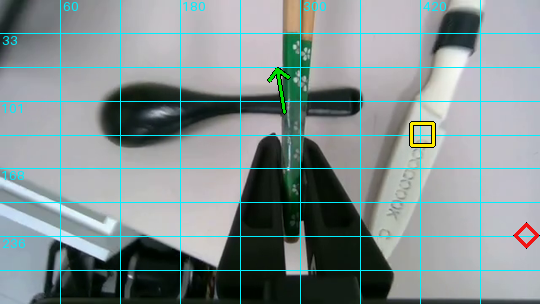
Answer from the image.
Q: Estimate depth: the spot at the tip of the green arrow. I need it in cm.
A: 18.9
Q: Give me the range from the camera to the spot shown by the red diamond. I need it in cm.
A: 20.1
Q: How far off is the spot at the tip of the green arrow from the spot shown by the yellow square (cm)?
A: 10.9
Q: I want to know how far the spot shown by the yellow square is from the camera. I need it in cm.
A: 18.6
